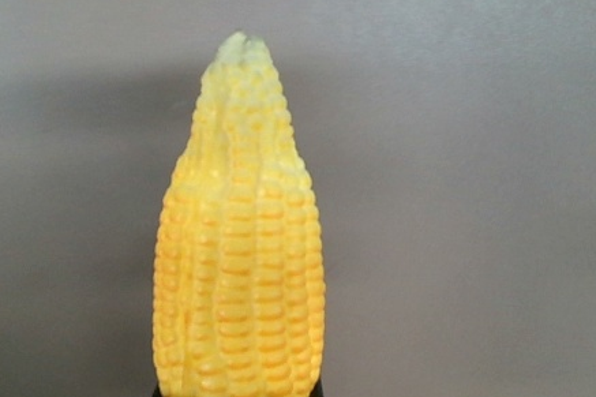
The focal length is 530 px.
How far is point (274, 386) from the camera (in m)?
0.119
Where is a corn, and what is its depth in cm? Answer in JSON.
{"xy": [237, 339], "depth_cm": 11.6}
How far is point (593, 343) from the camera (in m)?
0.311
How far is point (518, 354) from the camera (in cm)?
31.6
